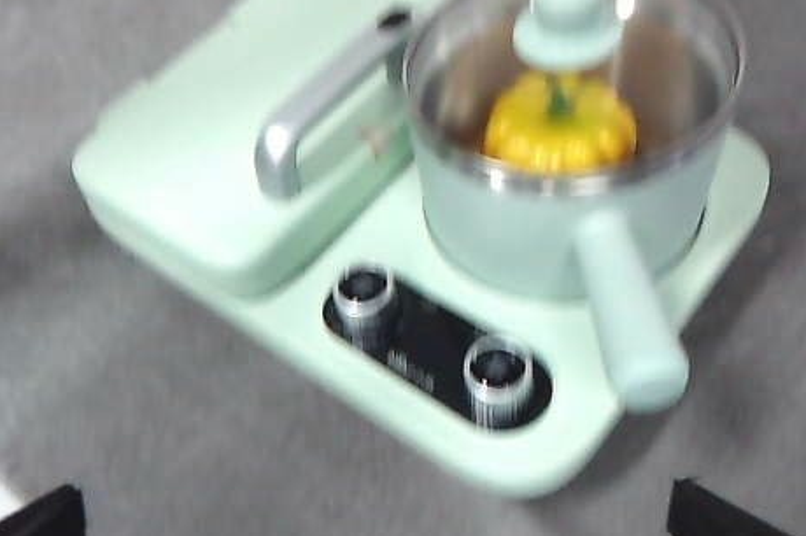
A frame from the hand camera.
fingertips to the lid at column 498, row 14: 0.36 meters
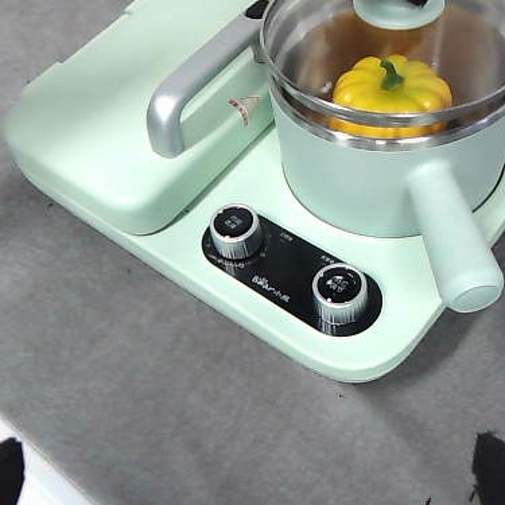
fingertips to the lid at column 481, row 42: 0.35 meters
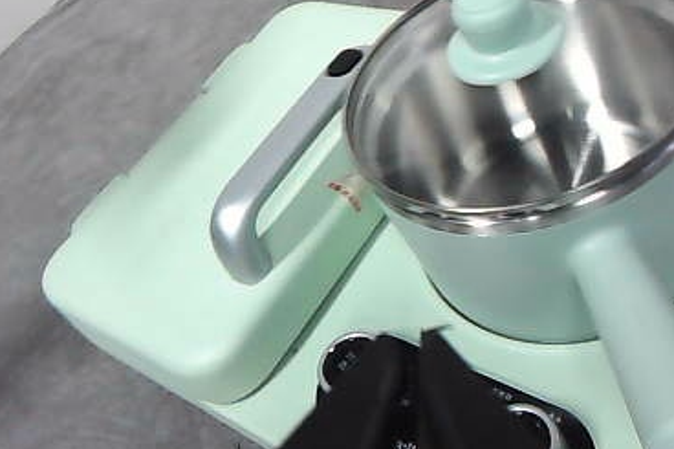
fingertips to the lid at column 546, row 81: 0.22 meters
